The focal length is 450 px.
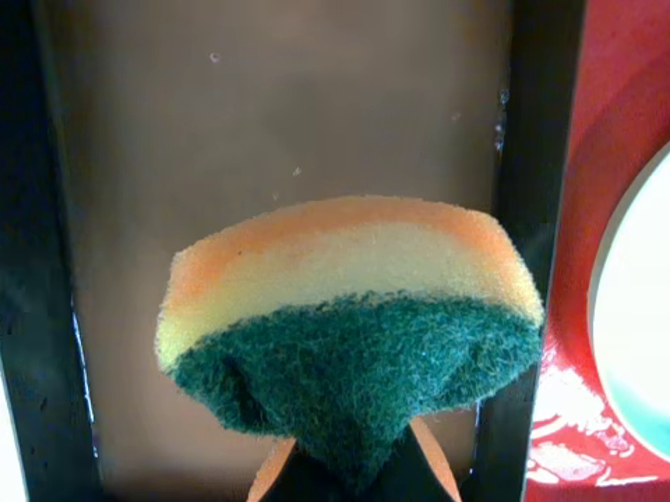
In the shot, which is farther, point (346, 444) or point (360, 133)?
point (360, 133)

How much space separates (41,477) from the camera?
6.71 inches

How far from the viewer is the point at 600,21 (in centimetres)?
16.8

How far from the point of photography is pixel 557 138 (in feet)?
0.48

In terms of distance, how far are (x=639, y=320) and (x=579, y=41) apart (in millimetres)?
131

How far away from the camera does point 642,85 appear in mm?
173

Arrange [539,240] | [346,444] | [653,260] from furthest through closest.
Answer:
[653,260] > [539,240] > [346,444]

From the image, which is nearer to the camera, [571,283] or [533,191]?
[533,191]

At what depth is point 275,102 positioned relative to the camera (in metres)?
0.17

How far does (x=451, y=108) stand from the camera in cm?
17.4

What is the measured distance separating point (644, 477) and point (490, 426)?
98 mm

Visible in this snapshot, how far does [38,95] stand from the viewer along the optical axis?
0.17 metres

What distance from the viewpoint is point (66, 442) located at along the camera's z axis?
0.18 metres

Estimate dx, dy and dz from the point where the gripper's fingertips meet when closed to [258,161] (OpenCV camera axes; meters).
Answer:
(-0.034, -0.069, 0.082)

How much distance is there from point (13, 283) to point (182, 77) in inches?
3.60

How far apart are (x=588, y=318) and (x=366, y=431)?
0.538 ft

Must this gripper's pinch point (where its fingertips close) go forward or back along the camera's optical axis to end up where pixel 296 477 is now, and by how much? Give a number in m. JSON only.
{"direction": "back", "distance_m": 0.035}

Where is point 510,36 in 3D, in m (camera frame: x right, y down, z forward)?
(0.066, -0.081, 0.167)

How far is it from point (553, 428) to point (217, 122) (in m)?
0.20

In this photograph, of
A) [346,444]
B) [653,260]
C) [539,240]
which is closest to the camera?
[346,444]

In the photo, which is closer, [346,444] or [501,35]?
[346,444]

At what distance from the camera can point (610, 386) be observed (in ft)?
0.63

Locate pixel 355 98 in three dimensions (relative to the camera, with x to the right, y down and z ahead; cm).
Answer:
(0.8, -5.8, 17.2)

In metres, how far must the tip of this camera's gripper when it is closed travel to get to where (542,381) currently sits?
0.15

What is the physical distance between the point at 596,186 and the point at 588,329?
0.201ft

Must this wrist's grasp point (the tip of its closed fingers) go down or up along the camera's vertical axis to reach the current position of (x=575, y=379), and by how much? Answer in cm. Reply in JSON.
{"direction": "down", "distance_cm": 2.7}

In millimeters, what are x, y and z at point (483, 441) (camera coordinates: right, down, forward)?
(69, 88, 205)
